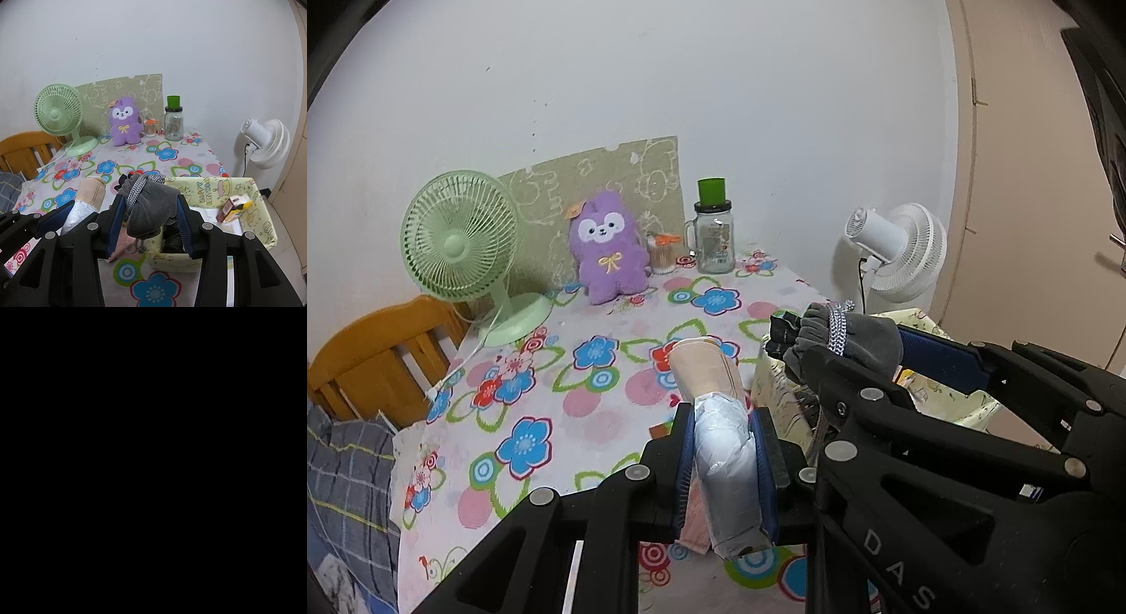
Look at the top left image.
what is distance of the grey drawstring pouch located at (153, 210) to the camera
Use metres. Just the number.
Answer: 0.108
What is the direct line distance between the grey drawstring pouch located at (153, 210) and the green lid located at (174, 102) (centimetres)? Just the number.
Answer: 50.2
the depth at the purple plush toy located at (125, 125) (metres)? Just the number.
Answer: 0.585
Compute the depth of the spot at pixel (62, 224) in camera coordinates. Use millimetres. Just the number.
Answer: 103
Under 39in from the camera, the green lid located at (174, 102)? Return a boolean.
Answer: true
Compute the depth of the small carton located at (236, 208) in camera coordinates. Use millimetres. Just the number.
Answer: 217
